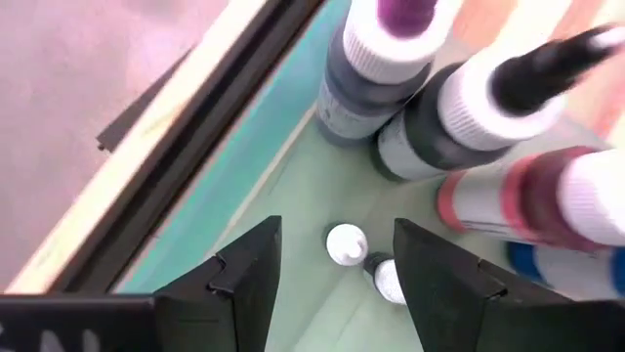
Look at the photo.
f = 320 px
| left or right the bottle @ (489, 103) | Right |
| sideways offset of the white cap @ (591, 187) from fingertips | Right by 0.07 m |
